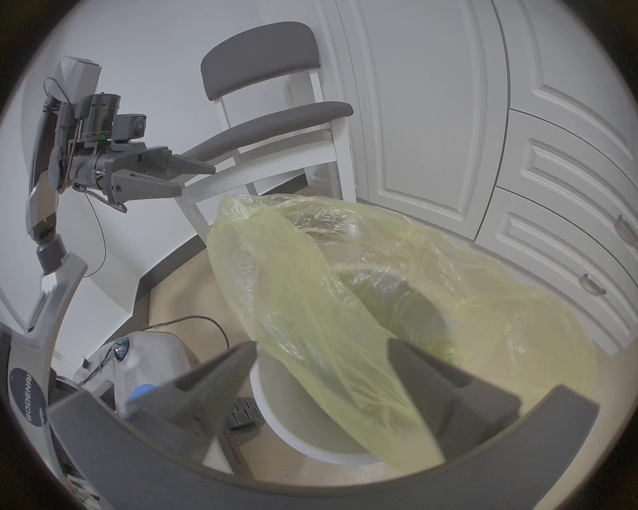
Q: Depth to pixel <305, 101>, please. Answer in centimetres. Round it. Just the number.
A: 53
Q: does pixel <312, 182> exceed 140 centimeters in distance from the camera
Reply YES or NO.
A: NO
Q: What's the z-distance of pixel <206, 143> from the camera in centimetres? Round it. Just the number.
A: 22
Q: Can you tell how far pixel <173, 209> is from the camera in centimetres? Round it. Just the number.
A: 66
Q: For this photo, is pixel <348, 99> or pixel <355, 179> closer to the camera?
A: pixel <348, 99>
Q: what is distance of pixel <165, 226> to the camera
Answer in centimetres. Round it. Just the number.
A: 67
